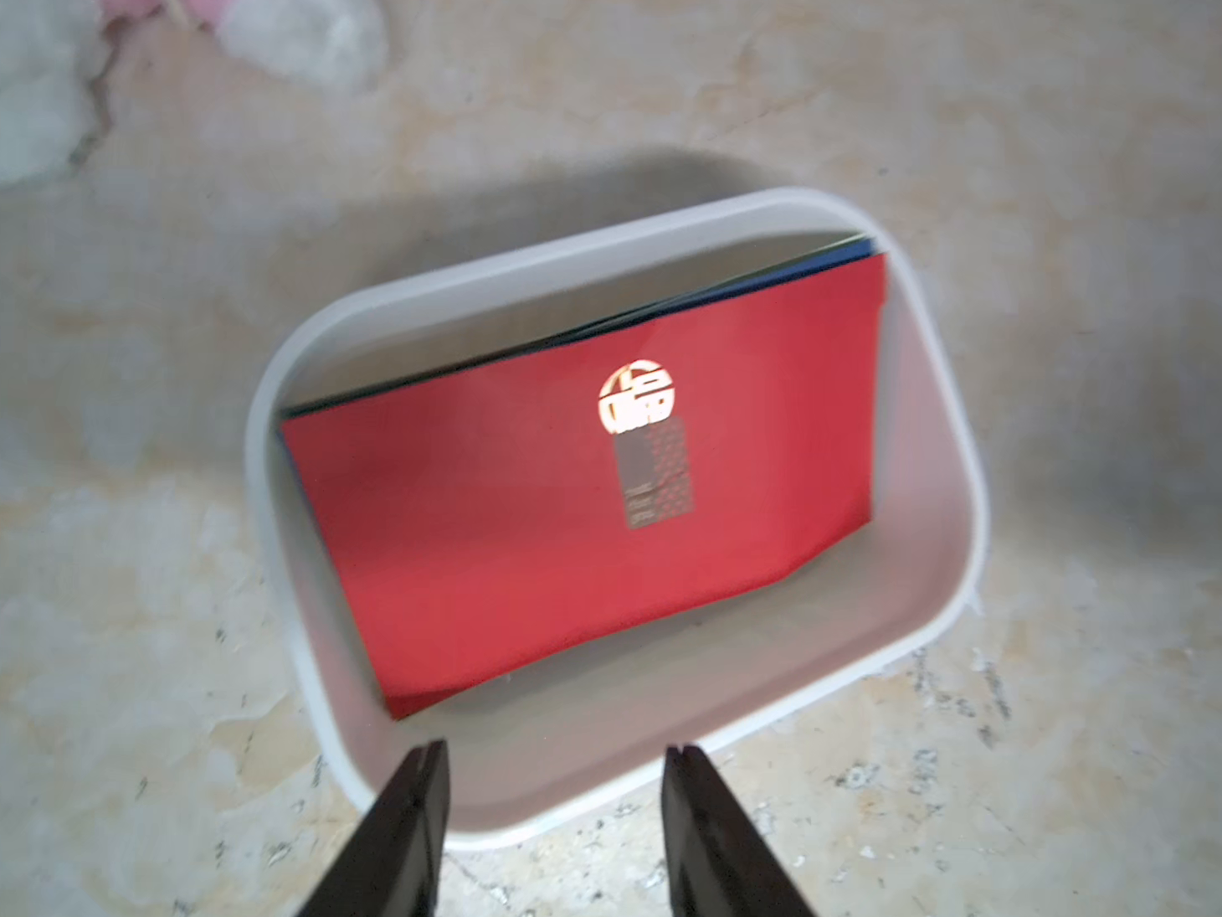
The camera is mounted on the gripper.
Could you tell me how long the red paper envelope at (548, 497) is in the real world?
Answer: Probably 207 mm.
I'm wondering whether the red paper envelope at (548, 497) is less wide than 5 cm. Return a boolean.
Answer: False
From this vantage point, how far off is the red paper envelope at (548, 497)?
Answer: 191 mm or so.
